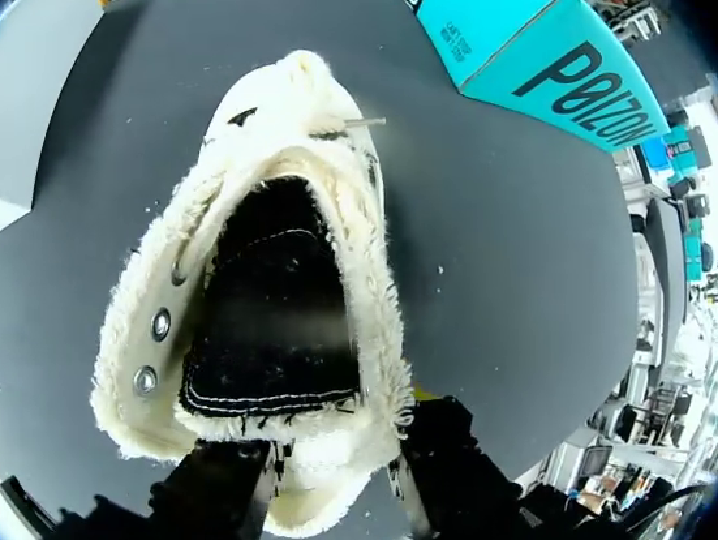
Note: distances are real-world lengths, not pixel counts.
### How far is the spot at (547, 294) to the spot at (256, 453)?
10.1 inches

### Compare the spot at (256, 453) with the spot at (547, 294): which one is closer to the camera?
The spot at (256, 453)

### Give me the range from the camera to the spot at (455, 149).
7.5 inches

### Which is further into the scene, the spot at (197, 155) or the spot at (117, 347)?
The spot at (197, 155)

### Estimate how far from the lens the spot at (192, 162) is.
5.5 inches

